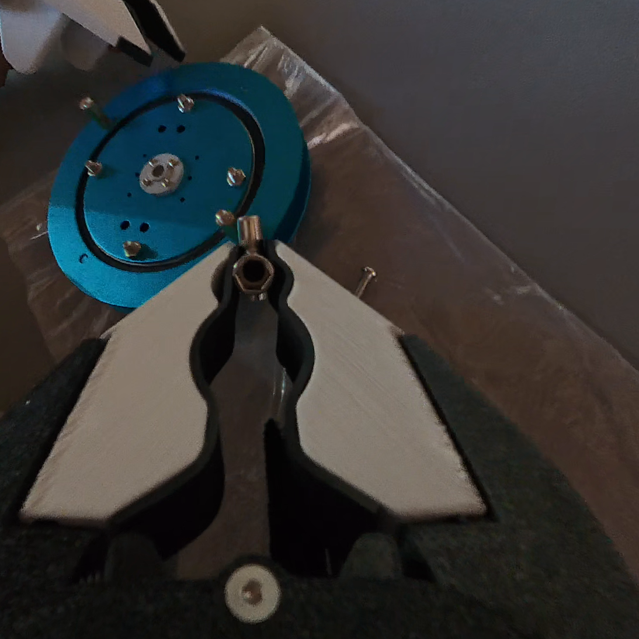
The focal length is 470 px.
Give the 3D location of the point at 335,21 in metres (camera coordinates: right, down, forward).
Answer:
(0.006, -0.150, 0.230)

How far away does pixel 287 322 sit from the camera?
0.106 m

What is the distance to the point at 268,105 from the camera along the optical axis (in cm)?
19.1

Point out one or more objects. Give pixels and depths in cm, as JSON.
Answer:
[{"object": "silver hub", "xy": [162, 172], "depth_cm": 19.0}]

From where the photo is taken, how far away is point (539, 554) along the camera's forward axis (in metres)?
0.065

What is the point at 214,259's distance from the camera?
0.117m

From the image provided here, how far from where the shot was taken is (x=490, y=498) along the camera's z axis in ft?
0.232

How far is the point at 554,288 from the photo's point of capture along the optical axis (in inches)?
6.85

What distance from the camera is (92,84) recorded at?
25.4 cm

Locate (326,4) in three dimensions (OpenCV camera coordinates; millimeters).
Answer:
(1, -162, 234)

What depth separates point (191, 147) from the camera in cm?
19.3
